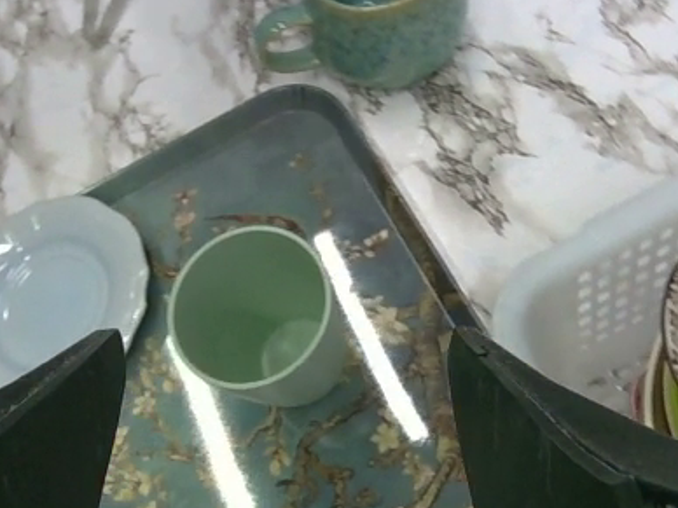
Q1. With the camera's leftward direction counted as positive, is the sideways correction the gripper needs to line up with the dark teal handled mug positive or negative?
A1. negative

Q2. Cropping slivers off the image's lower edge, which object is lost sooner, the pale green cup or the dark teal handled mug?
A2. the pale green cup

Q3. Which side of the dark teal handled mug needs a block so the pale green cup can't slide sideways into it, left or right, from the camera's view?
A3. left

